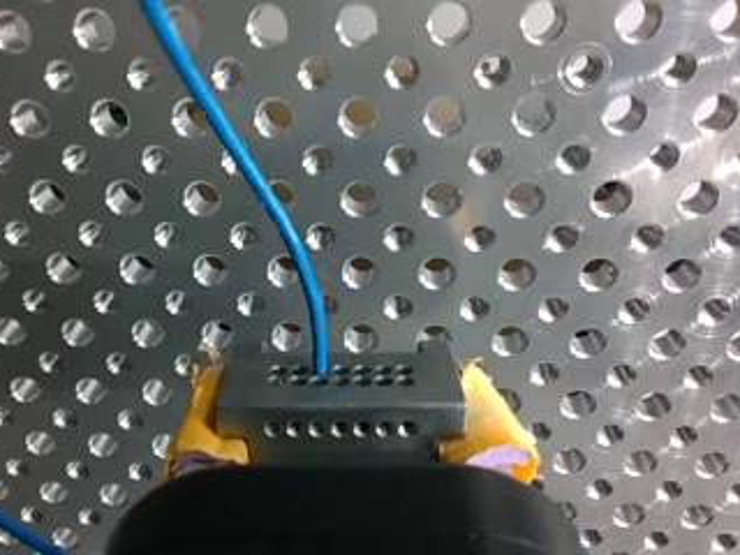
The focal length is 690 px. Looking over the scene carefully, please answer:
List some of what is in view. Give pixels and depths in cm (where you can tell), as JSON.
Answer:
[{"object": "grey connector", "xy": [341, 391], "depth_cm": 11.6}, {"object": "blue cable", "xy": [264, 197]}]

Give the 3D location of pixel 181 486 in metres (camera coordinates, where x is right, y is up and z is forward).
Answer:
(-0.022, -0.025, 0.081)

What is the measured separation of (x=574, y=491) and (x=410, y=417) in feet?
0.397

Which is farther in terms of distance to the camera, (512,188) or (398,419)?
(512,188)

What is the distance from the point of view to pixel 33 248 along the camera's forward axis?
183mm

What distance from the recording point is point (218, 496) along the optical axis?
0.259ft

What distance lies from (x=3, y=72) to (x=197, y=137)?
4.8 cm

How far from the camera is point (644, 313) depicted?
0.187m

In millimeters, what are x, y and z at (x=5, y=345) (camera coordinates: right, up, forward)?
(-106, -20, 196)

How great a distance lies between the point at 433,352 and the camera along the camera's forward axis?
127mm

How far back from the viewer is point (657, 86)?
0.530 feet

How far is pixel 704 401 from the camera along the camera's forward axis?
0.198 m

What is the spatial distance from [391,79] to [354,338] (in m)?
0.071

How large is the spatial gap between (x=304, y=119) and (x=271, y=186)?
2.0cm

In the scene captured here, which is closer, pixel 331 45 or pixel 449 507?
pixel 449 507

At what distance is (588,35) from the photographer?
0.157m

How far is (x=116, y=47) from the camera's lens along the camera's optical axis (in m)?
0.160

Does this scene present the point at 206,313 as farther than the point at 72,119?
Yes
